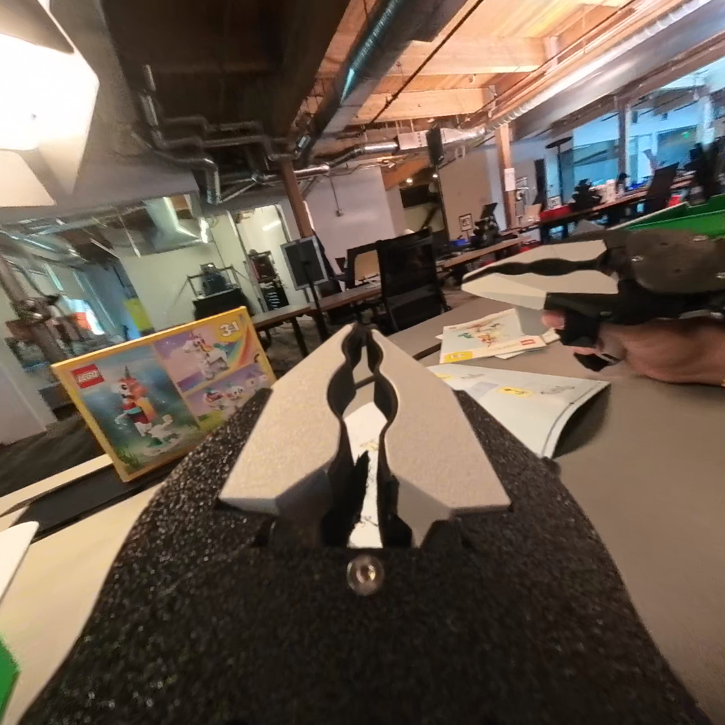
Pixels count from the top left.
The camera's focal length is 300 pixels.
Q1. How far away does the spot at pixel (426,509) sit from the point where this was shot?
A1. 66 millimetres.

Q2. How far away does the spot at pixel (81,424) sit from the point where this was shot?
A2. 3666 millimetres.

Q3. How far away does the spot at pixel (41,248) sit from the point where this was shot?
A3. 4927 millimetres.

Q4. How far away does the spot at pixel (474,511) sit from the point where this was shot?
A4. 63 millimetres.

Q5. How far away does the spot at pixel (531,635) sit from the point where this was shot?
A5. 43 millimetres.

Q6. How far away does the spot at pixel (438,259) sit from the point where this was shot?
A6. 3365 millimetres.

